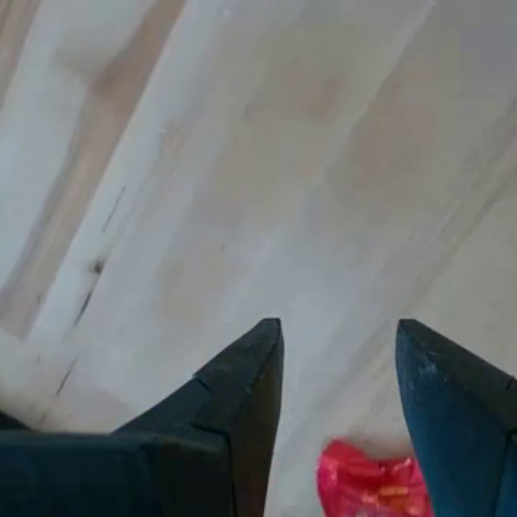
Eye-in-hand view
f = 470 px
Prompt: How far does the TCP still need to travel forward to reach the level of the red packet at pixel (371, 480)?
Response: Still 3 inches.

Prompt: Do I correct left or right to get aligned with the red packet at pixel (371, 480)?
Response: Right, judging by the image.

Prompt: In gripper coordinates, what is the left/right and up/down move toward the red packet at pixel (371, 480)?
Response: It's 1 inch to the right and 5 inches down.

